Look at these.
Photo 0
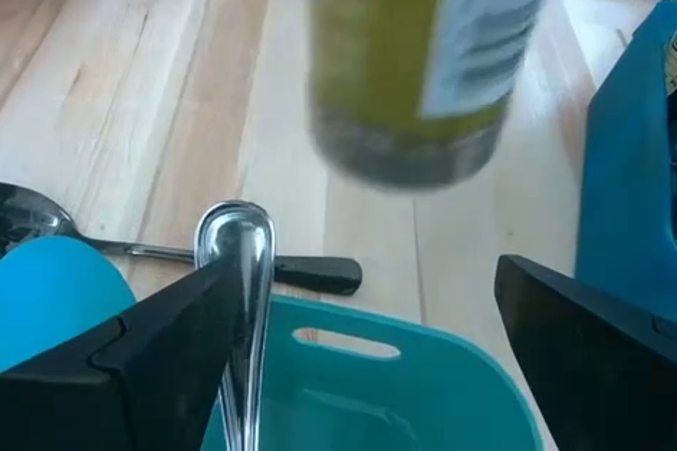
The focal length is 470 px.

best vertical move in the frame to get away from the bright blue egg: up
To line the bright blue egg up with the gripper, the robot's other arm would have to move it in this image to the right.
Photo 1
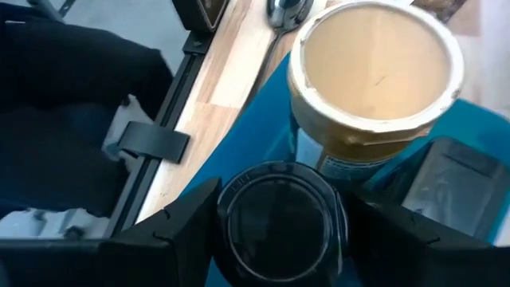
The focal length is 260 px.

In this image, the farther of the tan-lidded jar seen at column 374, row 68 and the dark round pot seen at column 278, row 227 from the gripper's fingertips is the tan-lidded jar.
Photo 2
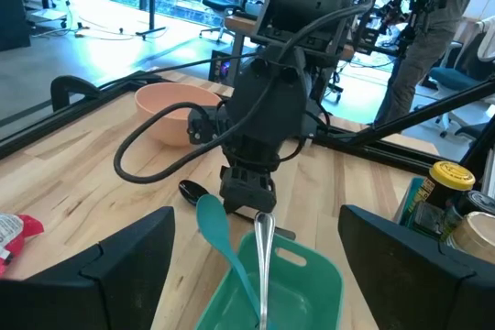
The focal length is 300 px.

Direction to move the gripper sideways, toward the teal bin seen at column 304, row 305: right.
